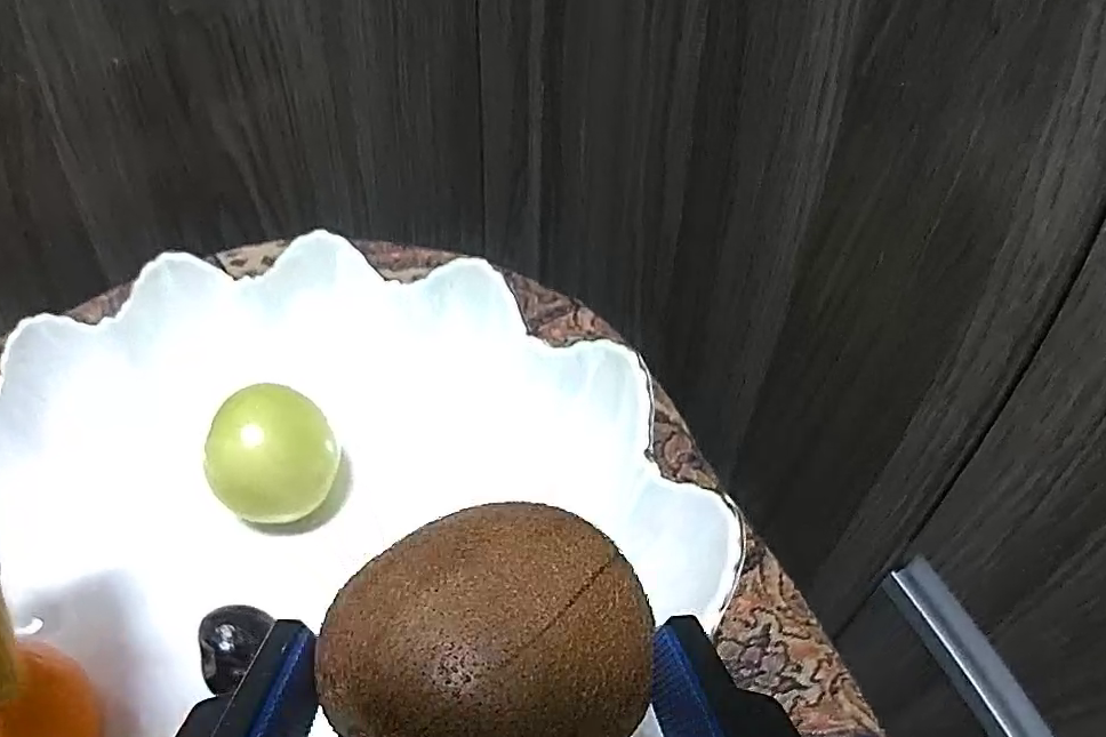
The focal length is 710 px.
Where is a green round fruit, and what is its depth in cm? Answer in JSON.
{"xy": [272, 455], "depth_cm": 22.0}
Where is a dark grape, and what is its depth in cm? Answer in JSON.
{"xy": [235, 641], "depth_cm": 19.3}
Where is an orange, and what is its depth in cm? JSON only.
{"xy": [35, 727], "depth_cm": 16.4}
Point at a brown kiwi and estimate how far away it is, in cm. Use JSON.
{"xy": [487, 670], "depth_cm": 9.8}
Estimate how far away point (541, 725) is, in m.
0.098
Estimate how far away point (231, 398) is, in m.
0.227
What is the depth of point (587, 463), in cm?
21.5
